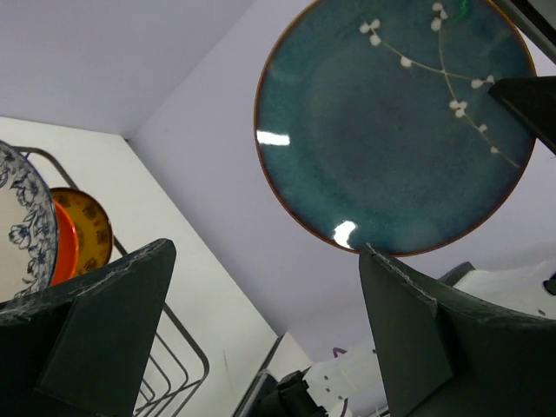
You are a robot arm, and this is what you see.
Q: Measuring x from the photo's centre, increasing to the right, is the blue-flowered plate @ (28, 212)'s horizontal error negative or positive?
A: negative
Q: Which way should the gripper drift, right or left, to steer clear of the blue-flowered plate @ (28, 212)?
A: right
